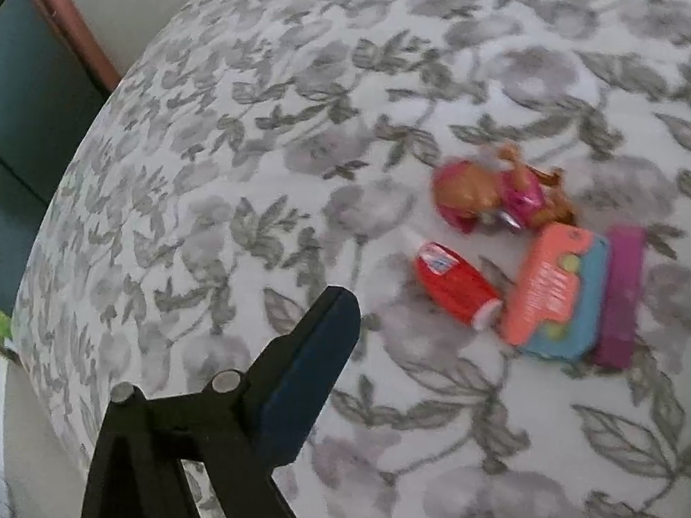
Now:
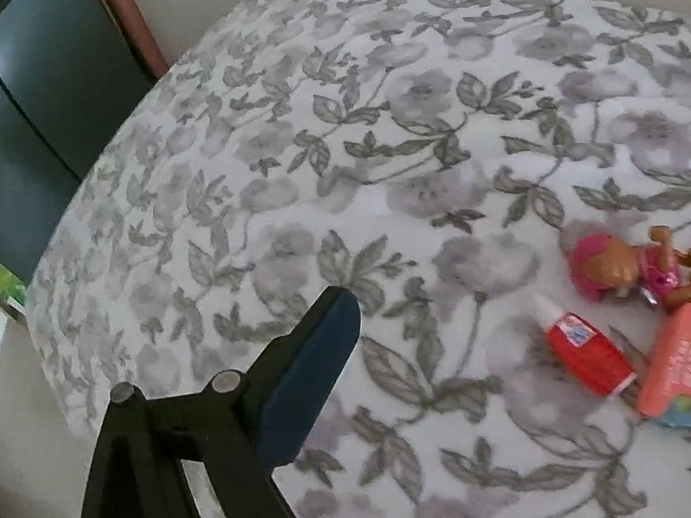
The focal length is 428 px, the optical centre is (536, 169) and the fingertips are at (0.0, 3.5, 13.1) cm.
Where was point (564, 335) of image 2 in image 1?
[425, 265]
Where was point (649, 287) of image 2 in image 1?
[509, 211]
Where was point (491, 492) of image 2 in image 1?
[376, 431]
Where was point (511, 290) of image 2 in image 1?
[389, 230]
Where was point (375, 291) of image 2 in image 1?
[275, 246]
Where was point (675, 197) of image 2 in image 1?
[551, 124]
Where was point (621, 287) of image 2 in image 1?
[482, 212]
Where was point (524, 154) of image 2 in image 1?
[402, 101]
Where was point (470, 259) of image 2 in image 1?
[352, 205]
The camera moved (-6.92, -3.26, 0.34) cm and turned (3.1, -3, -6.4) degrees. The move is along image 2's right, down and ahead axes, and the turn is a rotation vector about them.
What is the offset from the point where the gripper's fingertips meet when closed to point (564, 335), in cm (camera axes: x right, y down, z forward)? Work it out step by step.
Match in image 1: (425, 265)
Lens distortion: small
Without the rotation = (425, 265) rotated by (-3.1, 3, 6.4) degrees = (436, 276)
Parallax in x = 436 - 564 = -128 px
Pixels from centre = 436 - 536 = -100 px
Depth = (focal length · move right - pixels from centre · move ahead) / parallax = (428 · (-6.92) - (-100) · 0.34) / (-128) = (-2961.76 - (-34)) / (-128) = -2927.76 / (-128) = 22.9 cm
Right of the camera ≈ 1.5 cm
Down from the camera ≈ 9.4 cm
From the fingertips = (right, down, depth) - fingertips = (1.5, 9.4, 22.9) - (0.0, 3.5, 13.1) = (1.5, 5.9, 9.8) cm
Is that point where the fingertips would close? no
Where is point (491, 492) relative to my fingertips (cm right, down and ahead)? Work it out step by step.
Match in image 1: (376, 431)
Lens distortion: too large to triangulate
Estimated depth ≈ 18.2 cm
Right of the camera ≈ -2.4 cm
Down from the camera ≈ 17.5 cm
From the fingertips = (right, down, depth) - fingertips = (-2.4, 17.5, 18.2) - (0.0, 3.5, 13.1) = (-2.4, 14.0, 5.1) cm
Is that point where the fingertips would close? no
